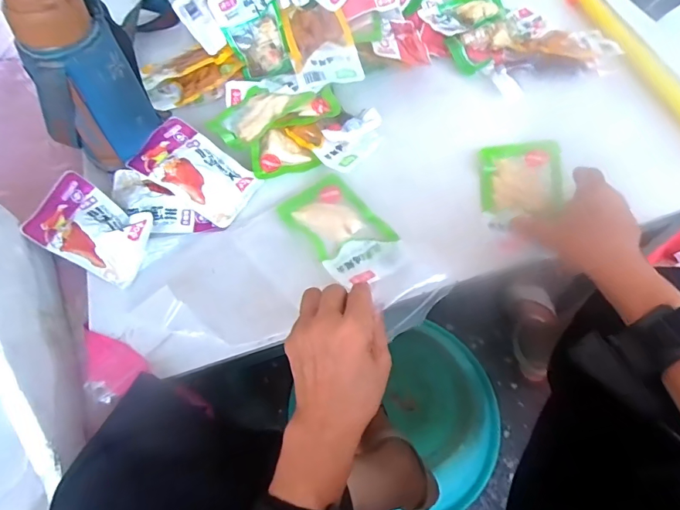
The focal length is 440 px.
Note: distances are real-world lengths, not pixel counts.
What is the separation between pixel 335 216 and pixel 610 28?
47.0 centimetres

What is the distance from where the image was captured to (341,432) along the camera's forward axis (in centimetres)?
31.3

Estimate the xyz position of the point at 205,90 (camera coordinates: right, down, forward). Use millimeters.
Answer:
(-175, -215, 573)

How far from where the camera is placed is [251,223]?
0.477 meters

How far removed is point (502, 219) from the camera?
0.459m

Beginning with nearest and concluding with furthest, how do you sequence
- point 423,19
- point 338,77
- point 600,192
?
point 600,192, point 338,77, point 423,19

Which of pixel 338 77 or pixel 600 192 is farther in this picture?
pixel 338 77

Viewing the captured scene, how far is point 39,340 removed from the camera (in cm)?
40.3

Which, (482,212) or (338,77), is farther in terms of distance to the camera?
(338,77)

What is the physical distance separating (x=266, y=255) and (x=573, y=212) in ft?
0.972

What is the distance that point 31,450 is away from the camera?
35.0 centimetres

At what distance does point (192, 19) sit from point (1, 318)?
0.420 metres

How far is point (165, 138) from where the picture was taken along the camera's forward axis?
499 millimetres

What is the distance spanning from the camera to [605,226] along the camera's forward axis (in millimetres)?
379

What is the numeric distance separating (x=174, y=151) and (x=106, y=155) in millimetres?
76

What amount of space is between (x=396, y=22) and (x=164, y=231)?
1.404ft

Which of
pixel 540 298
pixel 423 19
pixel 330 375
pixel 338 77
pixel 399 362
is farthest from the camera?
pixel 540 298

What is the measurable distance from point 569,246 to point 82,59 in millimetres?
474

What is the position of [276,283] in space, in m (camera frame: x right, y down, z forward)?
(-0.063, 0.029, 0.437)

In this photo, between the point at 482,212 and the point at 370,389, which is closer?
the point at 370,389

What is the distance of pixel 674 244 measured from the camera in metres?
0.827

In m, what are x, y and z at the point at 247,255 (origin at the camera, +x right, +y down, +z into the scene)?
(-0.096, 0.000, 0.456)

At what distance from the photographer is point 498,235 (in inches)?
17.70
